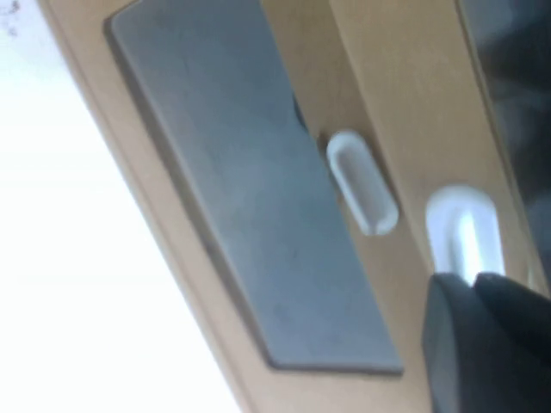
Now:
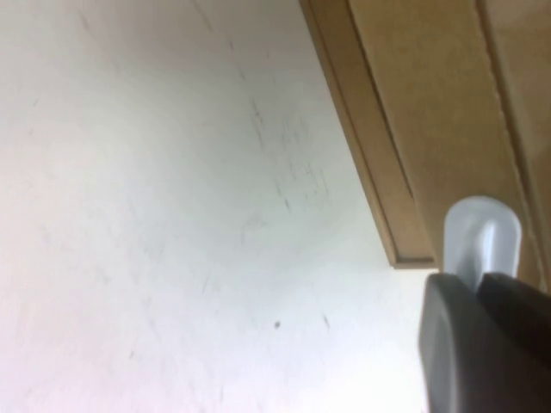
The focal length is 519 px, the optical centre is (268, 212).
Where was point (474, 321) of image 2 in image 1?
on the gripper
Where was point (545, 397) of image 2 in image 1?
on the gripper
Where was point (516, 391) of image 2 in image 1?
on the gripper
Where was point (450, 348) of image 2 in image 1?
on the gripper
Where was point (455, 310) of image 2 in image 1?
on the gripper
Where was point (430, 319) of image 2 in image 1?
on the gripper
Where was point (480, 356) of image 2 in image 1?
on the gripper
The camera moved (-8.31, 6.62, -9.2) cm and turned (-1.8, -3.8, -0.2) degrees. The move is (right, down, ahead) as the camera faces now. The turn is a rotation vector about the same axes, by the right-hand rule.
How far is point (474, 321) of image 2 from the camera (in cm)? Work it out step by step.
Same point in image 1: it moves with the camera, so can't triangulate
Depth ≈ 9.0 cm
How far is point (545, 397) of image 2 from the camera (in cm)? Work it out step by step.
Same point in image 1: it moves with the camera, so can't triangulate
Depth ≈ 6.7 cm
